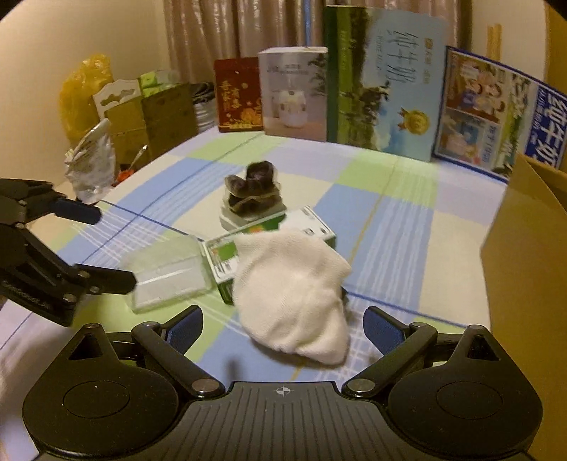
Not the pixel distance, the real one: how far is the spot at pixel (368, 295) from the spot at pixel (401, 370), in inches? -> Roughly 6.4 in
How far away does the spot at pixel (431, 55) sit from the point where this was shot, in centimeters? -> Roughly 28.7 cm
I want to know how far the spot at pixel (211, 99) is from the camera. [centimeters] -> Roughly 126.0 cm
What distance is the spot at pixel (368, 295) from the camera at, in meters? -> Roughly 0.221 m
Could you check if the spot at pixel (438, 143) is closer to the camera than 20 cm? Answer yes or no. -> No
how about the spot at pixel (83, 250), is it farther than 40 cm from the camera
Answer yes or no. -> No
